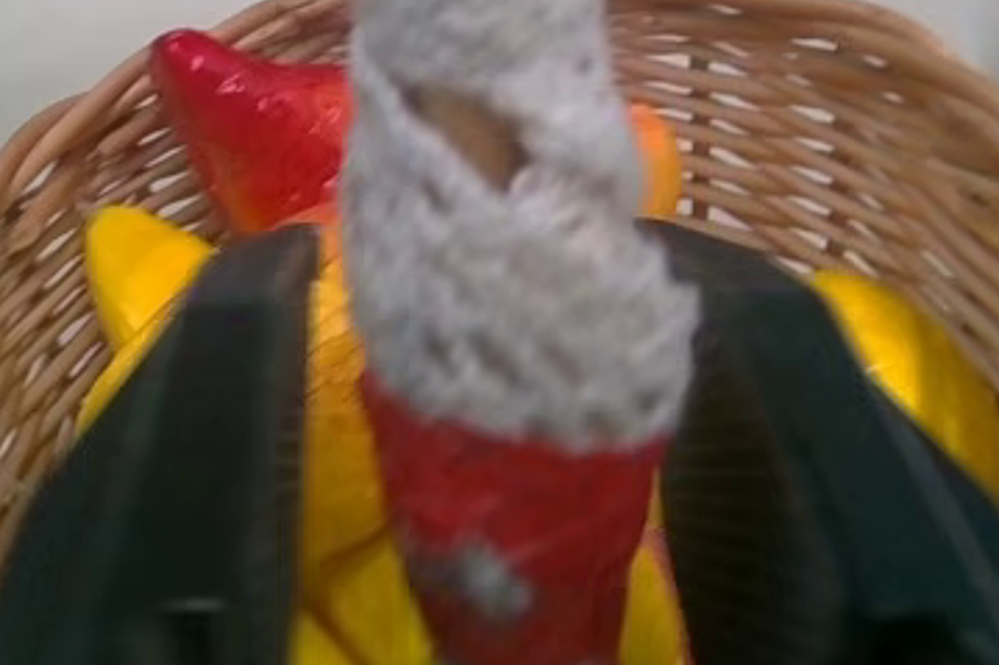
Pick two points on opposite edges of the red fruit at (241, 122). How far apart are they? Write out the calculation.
Real size ≈ 3.0 cm
Edges: (221, 210), (257, 58)
Apparent size = √((257 − 221)² + (210 − 58)²) = 156 px
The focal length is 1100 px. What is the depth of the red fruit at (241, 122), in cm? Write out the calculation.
Depth = focal length × real size / apparent size = 1100 × 3.0 / 156 = 21.2 cm
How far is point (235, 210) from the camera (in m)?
0.209
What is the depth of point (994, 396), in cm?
18.4
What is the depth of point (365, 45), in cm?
6.6
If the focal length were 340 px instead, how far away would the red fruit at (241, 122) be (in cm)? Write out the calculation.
Depth = focal length × real size / apparent size = 340 × 3.0 / 156 = 6.5 cm
